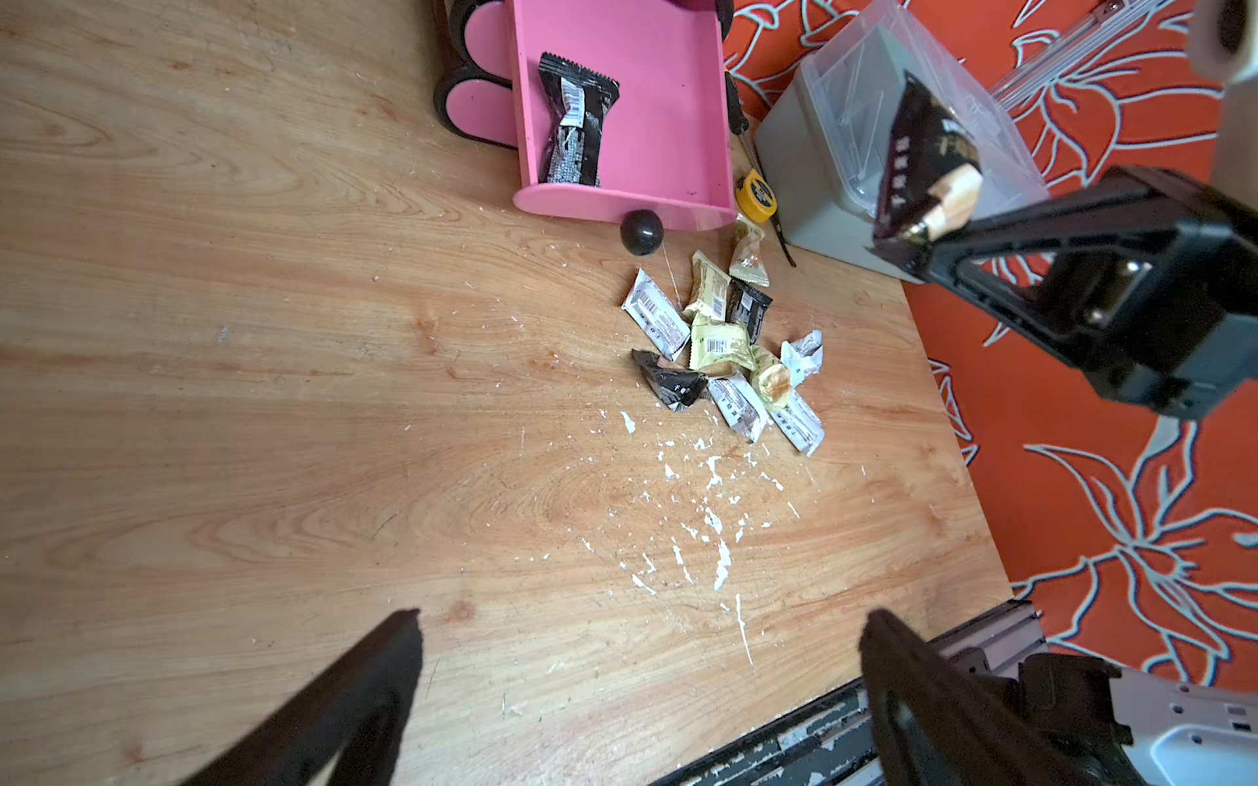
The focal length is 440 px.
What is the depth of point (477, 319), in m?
0.321
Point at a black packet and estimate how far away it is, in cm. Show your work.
Pixel: (583, 93)
Opposite edges: (571, 182), (579, 65)
Size in the image = √((579 - 571)² + (182 - 65)²) = 117 px
Actual size ≈ 8.0 cm
Distance from the camera = focal length × actual size / size in the image = 440 × 8.0 / 117 = 30.1 cm
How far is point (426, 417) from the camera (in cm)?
28.0
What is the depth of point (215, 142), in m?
0.266
